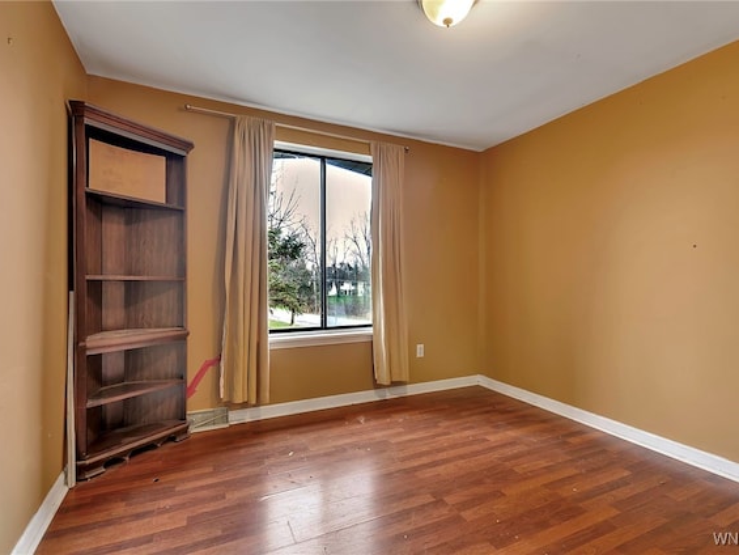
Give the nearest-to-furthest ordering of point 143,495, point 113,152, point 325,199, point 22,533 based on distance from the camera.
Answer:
point 22,533, point 143,495, point 113,152, point 325,199

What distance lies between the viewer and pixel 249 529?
64.0 inches

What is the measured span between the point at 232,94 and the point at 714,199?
323 centimetres

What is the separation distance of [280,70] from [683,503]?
131 inches

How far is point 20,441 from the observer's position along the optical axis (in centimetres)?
146

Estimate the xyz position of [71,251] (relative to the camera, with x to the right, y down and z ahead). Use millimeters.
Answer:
(-1619, -139, 1986)

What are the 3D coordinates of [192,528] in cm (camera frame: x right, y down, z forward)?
(-79, 112, 163)

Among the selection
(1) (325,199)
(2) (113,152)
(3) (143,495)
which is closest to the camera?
(3) (143,495)

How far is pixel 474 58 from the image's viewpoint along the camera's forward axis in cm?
219

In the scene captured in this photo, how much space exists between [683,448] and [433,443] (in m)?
1.53

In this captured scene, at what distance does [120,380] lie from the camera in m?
2.46

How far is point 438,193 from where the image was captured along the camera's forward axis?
3.68 m

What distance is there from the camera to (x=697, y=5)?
1.75 m

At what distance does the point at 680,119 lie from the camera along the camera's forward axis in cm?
225

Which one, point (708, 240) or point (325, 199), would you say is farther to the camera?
point (325, 199)

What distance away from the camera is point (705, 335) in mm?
2143

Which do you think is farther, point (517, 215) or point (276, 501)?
point (517, 215)

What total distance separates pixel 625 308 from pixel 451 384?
1.75 metres

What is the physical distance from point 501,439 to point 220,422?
2.07 metres

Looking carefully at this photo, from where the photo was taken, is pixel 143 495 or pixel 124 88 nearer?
pixel 143 495

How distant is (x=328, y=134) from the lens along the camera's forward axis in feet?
10.3

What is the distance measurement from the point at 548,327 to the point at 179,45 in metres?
3.36

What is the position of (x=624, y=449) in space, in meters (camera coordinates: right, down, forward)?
(1.68, 1.13, 2.37)
